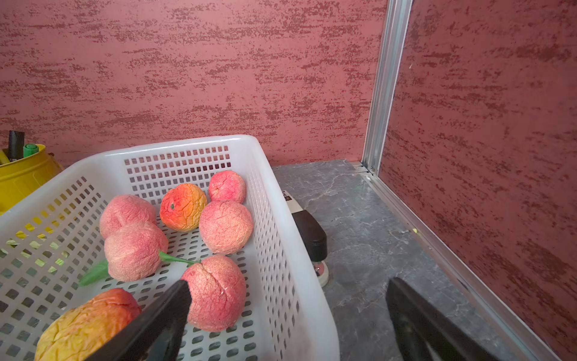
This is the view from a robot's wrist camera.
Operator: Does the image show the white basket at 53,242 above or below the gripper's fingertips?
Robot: Above.
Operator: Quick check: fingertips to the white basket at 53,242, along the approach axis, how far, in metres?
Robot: About 0.101 m.
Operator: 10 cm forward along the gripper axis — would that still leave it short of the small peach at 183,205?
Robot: Yes.
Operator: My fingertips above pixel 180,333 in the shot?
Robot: Yes.
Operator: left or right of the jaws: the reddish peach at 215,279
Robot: Left.
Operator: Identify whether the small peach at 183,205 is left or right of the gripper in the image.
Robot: Left.
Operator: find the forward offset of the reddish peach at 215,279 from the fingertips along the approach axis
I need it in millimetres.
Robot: About 66 mm.
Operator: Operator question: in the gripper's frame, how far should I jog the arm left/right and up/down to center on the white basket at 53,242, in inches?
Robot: Left 9.9 in and down 2.7 in.
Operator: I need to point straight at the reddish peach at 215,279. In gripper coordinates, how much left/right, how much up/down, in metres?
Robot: Left 0.066 m and down 0.076 m.
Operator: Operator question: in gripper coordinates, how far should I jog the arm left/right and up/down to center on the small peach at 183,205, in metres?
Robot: Left 0.142 m and down 0.069 m.
